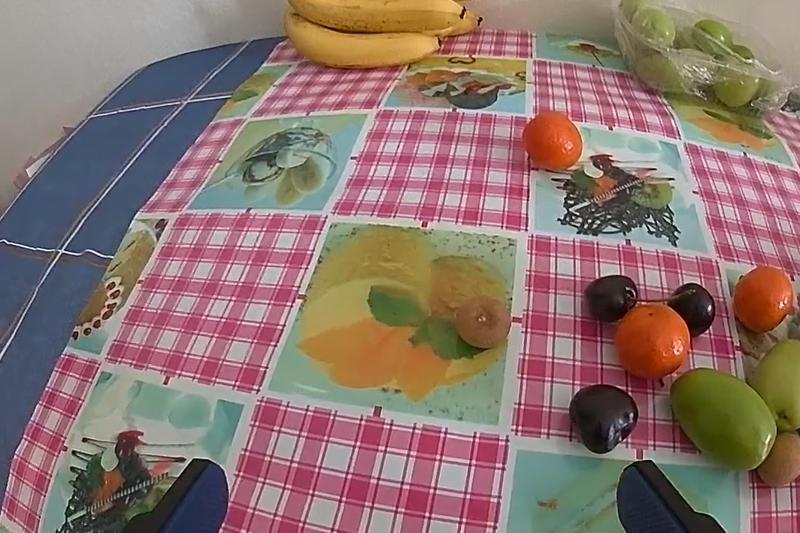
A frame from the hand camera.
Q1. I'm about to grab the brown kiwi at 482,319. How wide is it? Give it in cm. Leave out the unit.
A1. 2.6

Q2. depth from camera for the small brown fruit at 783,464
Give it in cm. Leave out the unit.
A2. 15.5

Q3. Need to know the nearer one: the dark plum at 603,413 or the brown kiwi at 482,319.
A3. dark plum

